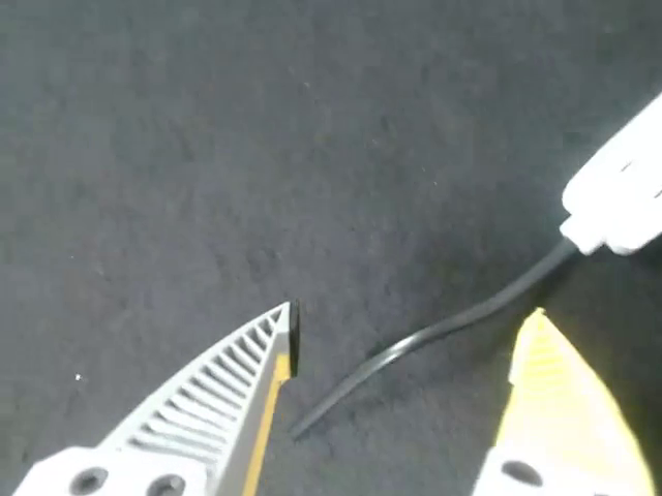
What distance separates point (321, 429) from point (497, 324) in metres?
=> 0.075
What distance separates point (596, 331) from point (275, 26) in metres?
=> 0.177
What distance separates point (54, 331) from point (181, 148) in metres?
=> 0.107
Is point (275, 26) less than 0.3 metres away from where the picture was taken? True or false?
=> True
Report the depth value at point (54, 331). [metres]
=> 0.227
Give me the depth of point (596, 331). [metres]
=> 0.153
